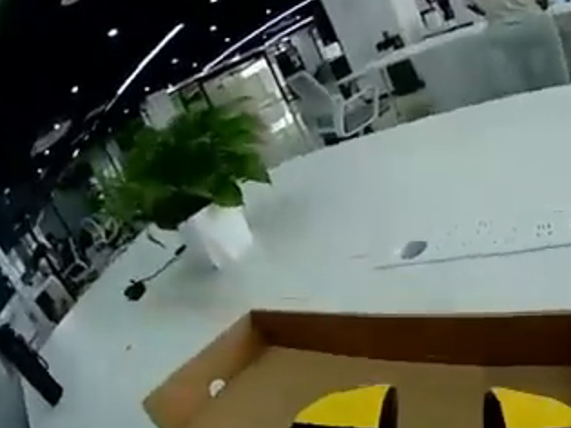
Measure the straight-line distance from the spot at (325, 124) to the spot at (209, 347). Report lengths in centimeters.
268.9

which one is more distant the spot at (454, 196) or the spot at (214, 138)
spot at (214, 138)

I need to know: is the spot at (570, 160) over 20 centimetres from the camera? (Y/N)
Y

How far from the camera would you say the spot at (263, 425) is? Report lengths in centimeters.
26.1

closest to cam between the spot at (423, 338) and the spot at (325, 124)?
spot at (423, 338)

Say the depth of the spot at (209, 347). Report lengths in centimeters.
35.2

I'm wondering how far the spot at (454, 196) is from the spot at (263, 425). Report lengths in centimeters.
43.6

